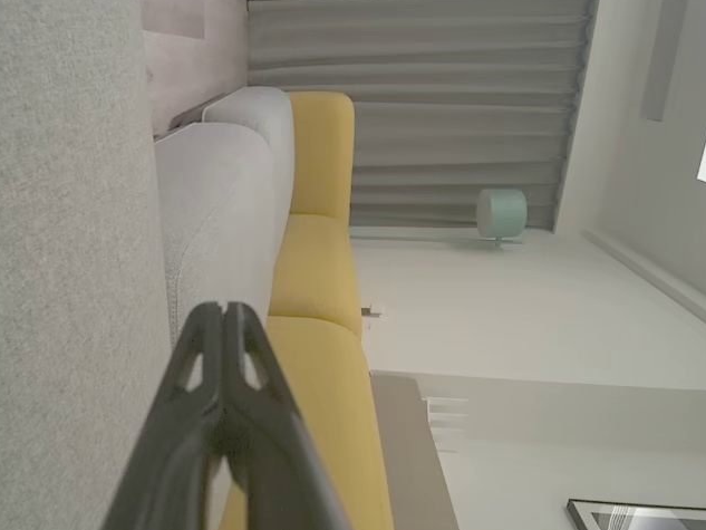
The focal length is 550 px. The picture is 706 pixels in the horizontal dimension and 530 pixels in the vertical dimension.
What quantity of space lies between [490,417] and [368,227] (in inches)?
77.16

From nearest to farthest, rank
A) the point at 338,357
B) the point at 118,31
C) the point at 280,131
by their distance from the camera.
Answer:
the point at 118,31, the point at 338,357, the point at 280,131

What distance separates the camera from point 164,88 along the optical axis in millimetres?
1608

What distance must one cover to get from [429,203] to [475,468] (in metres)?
2.16

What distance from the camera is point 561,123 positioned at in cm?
378.9

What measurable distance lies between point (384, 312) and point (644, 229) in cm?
175.1

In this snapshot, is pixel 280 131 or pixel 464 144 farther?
pixel 464 144

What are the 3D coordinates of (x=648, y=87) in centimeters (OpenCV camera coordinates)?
(163.5, -100.4, 352.7)

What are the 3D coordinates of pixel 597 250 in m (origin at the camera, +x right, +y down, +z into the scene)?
(1.428, -0.084, 3.687)

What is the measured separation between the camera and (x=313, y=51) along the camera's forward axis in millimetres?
3501

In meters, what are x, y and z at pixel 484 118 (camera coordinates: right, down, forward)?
(0.799, -0.921, 3.733)

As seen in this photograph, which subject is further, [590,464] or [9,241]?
[590,464]

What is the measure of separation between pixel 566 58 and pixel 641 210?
1007 mm

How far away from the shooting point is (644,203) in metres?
3.51

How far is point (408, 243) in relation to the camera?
361.7 cm

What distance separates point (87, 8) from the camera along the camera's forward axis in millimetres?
229

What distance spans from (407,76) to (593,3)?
1080mm

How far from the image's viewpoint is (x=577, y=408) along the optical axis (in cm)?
220.1

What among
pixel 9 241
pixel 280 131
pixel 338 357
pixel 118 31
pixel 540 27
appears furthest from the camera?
pixel 540 27

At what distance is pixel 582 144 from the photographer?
378.2 cm

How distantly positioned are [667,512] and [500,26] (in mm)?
2741

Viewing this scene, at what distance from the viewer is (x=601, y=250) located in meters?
3.69

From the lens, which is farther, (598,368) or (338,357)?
(598,368)
